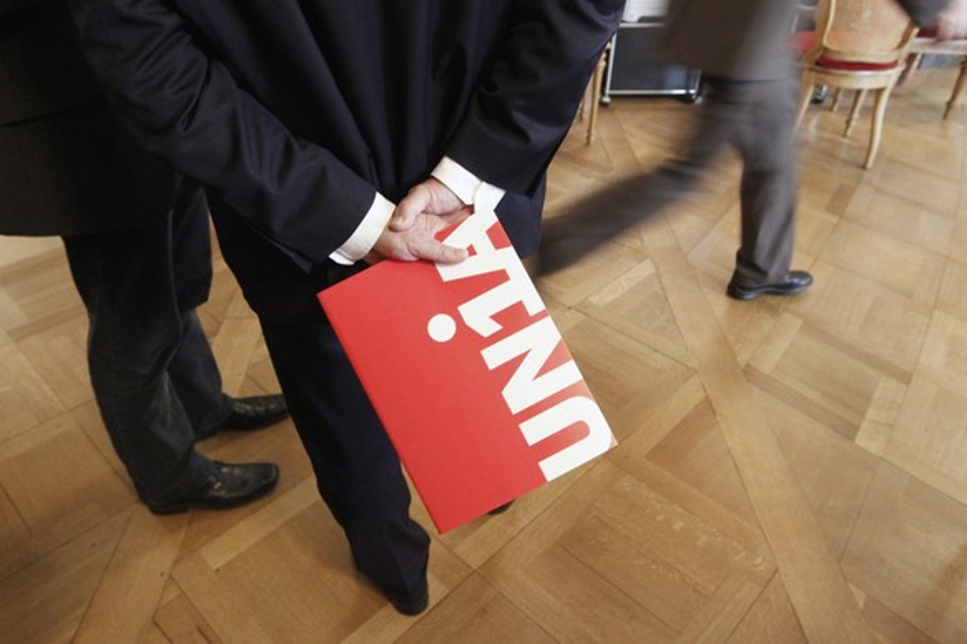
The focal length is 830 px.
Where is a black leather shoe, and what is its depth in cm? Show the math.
Pixel: (226, 488)
Endpoints: (153, 512), (278, 470)
Apparent size = √((278 - 153)² + (512 - 470)²) = 132 px
True size ≈ 24.8 cm
Depth = focal length · true size / apparent size = 830 · 24.8 / 132 = 155.9 cm
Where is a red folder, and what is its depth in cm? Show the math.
Pixel: (469, 375)
Endpoints: (399, 263), (535, 485)
Apparent size = √((535 - 399)² + (485 - 263)²) = 260 px
True size ≈ 29.9 cm
Depth = focal length · true size / apparent size = 830 · 29.9 / 260 = 95.5 cm
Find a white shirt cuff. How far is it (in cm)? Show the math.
Pixel: (366, 233)
Endpoints: (341, 263), (389, 201)
Apparent size = √((389 - 341)² + (263 - 201)²) = 78 px
True size ≈ 8.8 cm
Depth = focal length · true size / apparent size = 830 · 8.8 / 78 = 93.6 cm
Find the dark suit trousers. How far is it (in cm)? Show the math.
Pixel: (331, 410)
Endpoints: (218, 204), (414, 596)
Apparent size = √((414 - 218)² + (596 - 204)²) = 438 px
True size ≈ 60.6 cm
Depth = focal length · true size / apparent size = 830 · 60.6 / 438 = 114.8 cm
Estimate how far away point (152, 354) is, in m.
1.299
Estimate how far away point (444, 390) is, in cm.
94.4
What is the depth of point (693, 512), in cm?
156.5
